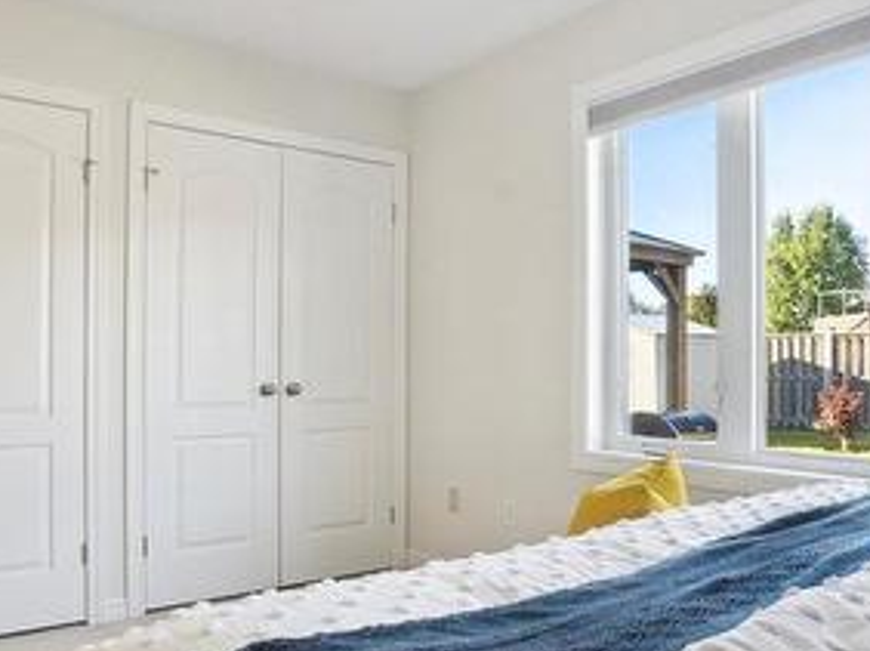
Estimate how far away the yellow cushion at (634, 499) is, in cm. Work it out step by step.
Opposite edges: (570, 517), (687, 485)
True size ~ 38.0 cm
Size in the image = sqrt((687 - 570)**2 + (517 - 485)**2) = 121 px
Focal length ~ 860 px
Distance from the camera = focal length * true size / size in the image = 860 * 38.0 / 121 = 270.1 cm
